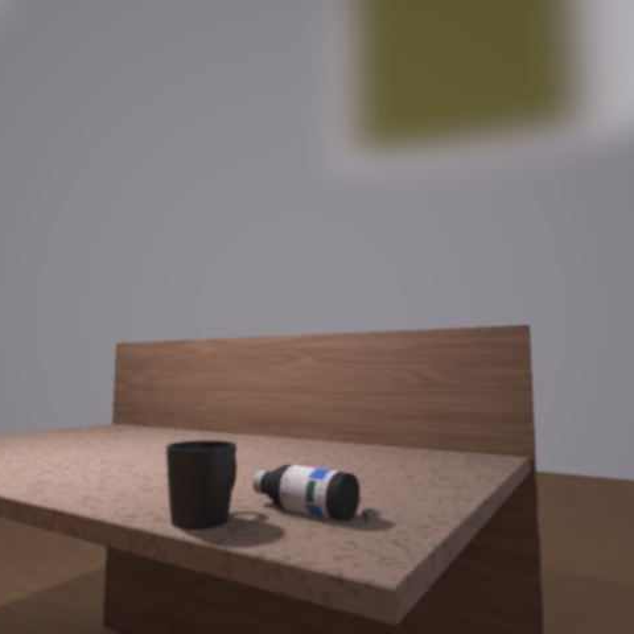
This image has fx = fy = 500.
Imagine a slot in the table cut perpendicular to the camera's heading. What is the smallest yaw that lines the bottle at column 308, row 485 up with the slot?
35 degrees.
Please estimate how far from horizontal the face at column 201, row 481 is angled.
85 degrees.
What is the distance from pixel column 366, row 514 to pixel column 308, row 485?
0.08m.
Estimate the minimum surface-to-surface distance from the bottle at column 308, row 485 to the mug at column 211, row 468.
0.03m.
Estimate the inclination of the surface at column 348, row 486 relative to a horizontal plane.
90 degrees.
